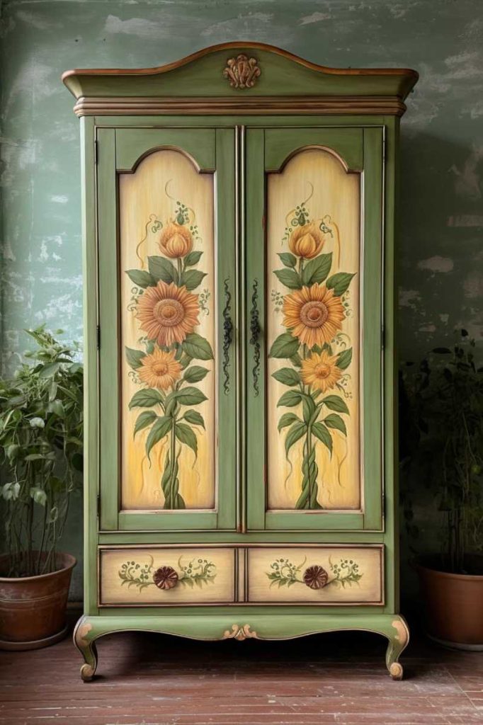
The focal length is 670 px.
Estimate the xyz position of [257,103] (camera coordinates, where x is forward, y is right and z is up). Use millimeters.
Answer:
(2477, 59, 965)

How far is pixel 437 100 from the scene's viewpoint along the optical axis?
3.17 m

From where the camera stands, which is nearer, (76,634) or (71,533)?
(76,634)

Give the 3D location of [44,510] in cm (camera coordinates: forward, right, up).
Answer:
(320, -94, -71)

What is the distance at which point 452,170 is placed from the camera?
126 inches

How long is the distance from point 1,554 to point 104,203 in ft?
5.89

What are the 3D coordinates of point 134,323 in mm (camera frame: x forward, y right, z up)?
(2531, -405, 149)

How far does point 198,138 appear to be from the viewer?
8.16 ft

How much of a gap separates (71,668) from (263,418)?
1.26m

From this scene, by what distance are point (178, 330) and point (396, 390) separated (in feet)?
2.87

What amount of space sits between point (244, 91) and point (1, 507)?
2.22 meters

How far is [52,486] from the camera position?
114 inches

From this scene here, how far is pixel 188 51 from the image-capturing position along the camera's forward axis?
10.5 ft

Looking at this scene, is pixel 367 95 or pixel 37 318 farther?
pixel 37 318

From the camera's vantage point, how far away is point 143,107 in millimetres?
2480

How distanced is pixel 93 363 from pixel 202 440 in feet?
1.65

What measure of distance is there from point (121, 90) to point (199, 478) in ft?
4.87

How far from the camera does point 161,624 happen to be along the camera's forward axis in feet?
8.23

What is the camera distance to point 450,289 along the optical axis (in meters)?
3.20

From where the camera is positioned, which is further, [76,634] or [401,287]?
[401,287]

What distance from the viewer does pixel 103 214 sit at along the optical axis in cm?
250
